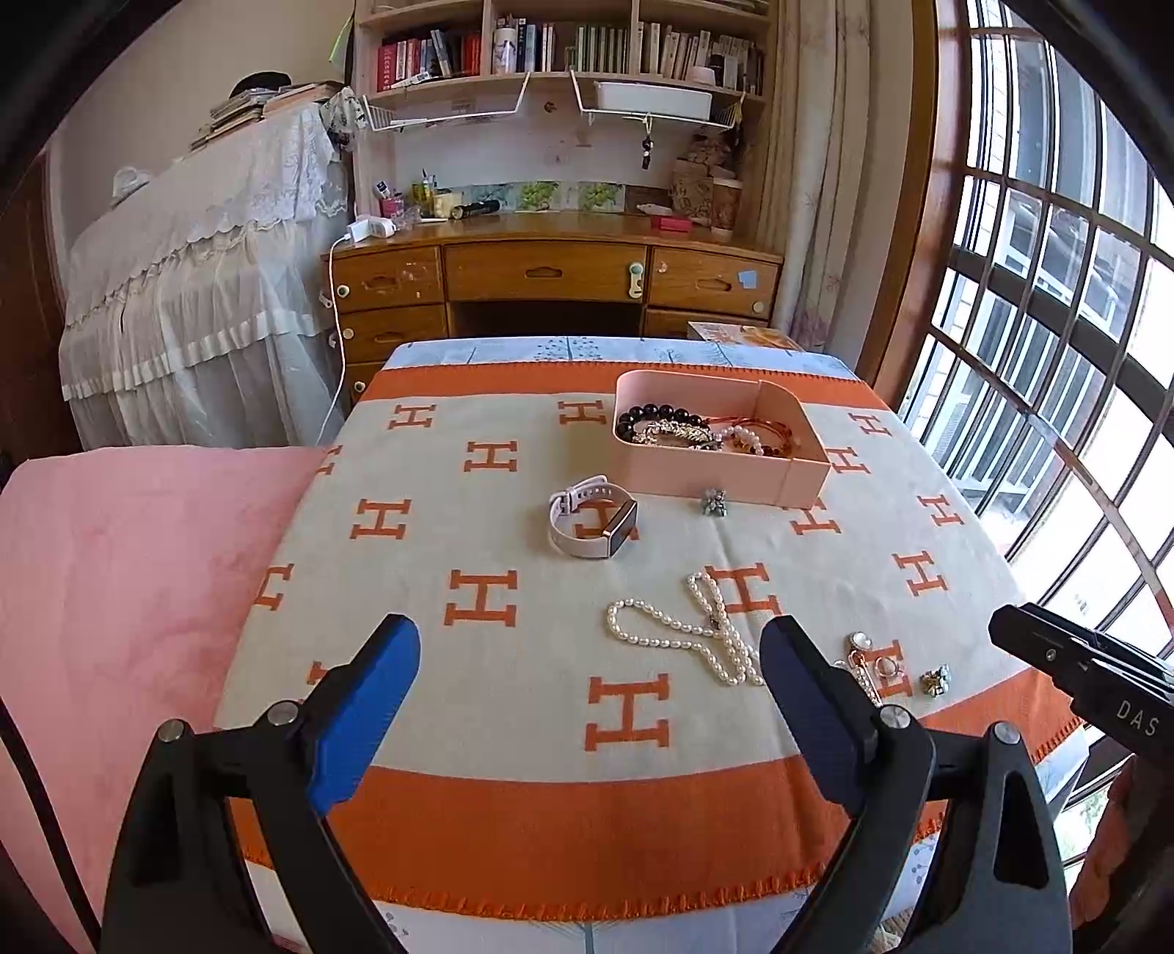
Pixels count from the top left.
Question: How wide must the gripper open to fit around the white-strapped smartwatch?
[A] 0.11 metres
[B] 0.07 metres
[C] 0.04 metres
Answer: [B] 0.07 metres

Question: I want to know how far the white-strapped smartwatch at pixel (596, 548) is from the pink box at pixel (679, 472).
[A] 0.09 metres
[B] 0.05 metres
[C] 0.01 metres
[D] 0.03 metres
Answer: [A] 0.09 metres

